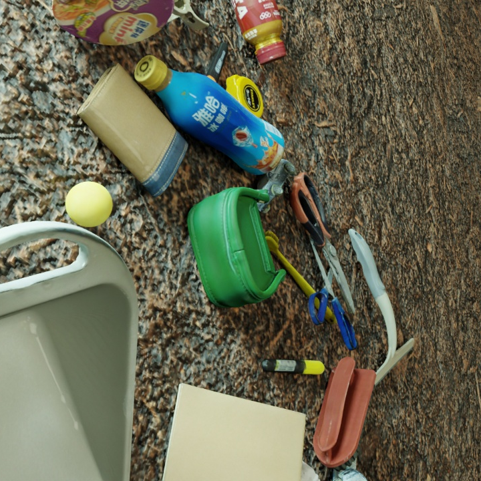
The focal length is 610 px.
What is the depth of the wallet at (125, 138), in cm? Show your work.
Edge pixels: (94, 85), (175, 174)
True size across the view ~ 12.1 cm
Size in the image = sqrt((175 - 94)**2 + (174 - 85)**2) = 120 px
Distance from the camera = focal length * true size / size in the image = 610 * 12.1 / 120 = 61.5 cm
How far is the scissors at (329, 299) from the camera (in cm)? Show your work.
Edge pixels: (334, 248), (346, 347)
True size across the view ~ 13.9 cm
Size in the image = sqrt((346 - 334)**2 + (347 - 248)**2) = 100 px
Distance from the camera = focal length * true size / size in the image = 610 * 13.9 / 100 = 84.8 cm
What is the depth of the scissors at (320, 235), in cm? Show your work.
Edge pixels: (297, 174), (353, 313)
True size across the view ~ 21.2 cm
Size in the image = sqrt((353 - 297)**2 + (313 - 174)**2) = 150 px
Distance from the camera = focal length * true size / size in the image = 610 * 21.2 / 150 = 86.2 cm
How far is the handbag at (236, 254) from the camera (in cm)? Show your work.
Edge pixels: (224, 189), (247, 304)
True size across the view ~ 13.2 cm
Size in the image = sqrt((247 - 224)**2 + (304 - 189)**2) = 117 px
Distance from the camera = focal length * true size / size in the image = 610 * 13.2 / 117 = 68.8 cm
